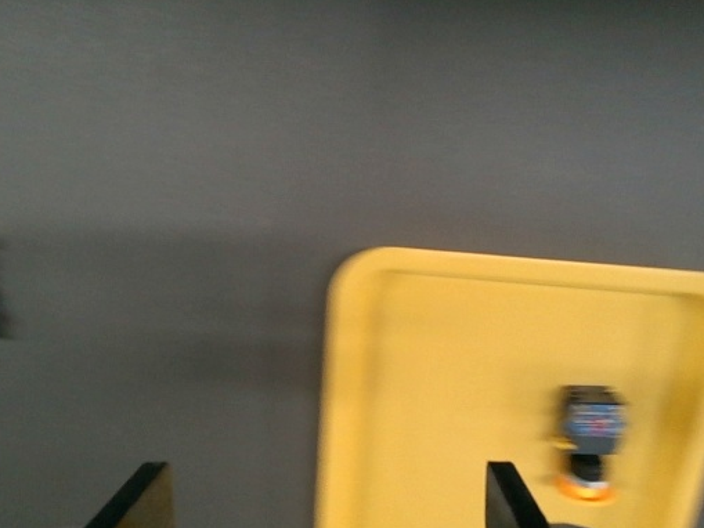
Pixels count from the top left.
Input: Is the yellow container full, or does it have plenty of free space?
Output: It has plenty of free space, with just one small item visible inside.
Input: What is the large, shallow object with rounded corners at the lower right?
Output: A yellow tray
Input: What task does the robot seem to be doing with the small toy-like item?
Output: Picking or placing it
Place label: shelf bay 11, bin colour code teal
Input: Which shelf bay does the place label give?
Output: Bay 11
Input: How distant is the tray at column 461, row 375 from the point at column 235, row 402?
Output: Estimated: 0.171 m.
